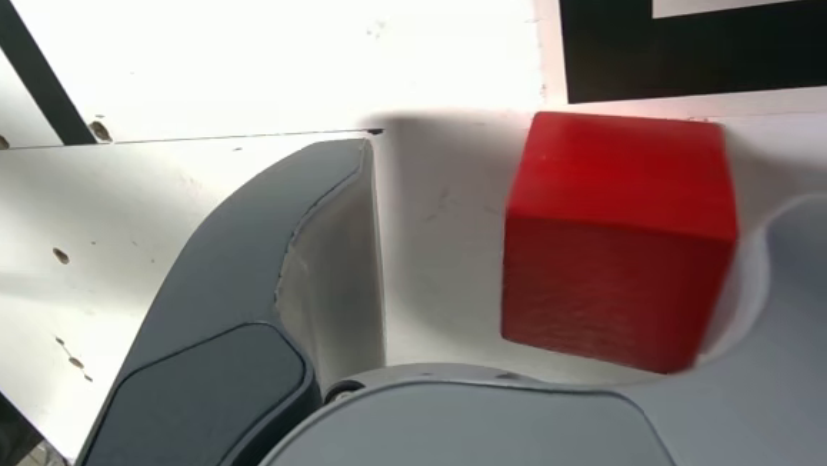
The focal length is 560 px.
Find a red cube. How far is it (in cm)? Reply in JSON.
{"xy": [622, 232], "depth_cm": 9.9}
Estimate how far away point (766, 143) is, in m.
0.121
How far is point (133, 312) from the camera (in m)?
0.285
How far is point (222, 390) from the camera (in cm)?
6.9
